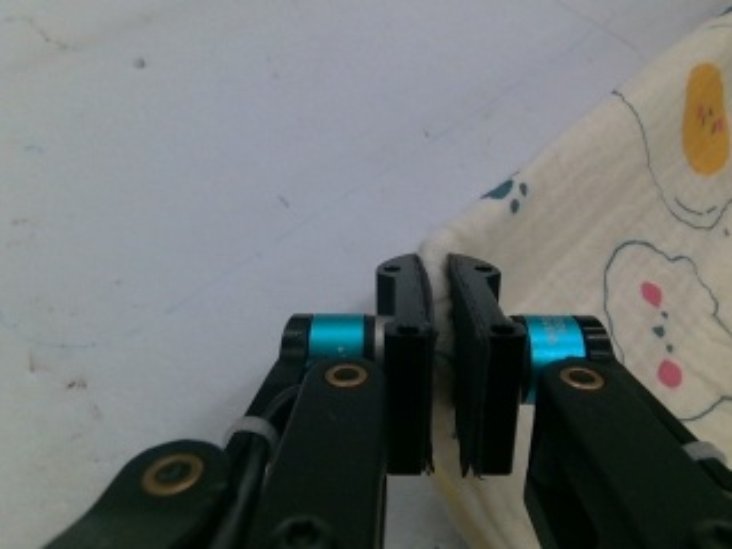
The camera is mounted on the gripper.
Q: Where along the depth axis is the spot at pixel (277, 106), counting from the camera? Use mm. Digits only.
A: 204
Q: Is the spot at pixel (577, 62) farther from the camera than the spot at pixel (316, 163), or is it the other way around?
A: spot at pixel (577, 62)
Q: Give an estimate of the distance between the spot at pixel (458, 492) and the spot at pixel (191, 74). Use mm. Digits only.
A: 196
Q: What distance separates the spot at pixel (101, 62) from the camera? Use mm. Digits only.
A: 215
Q: Distance from camera: which is greater, the spot at pixel (191, 74) or the spot at pixel (458, 492)?
A: spot at pixel (191, 74)
Q: depth from camera for the spot at pixel (472, 374)
Use mm. Digits only.
A: 83
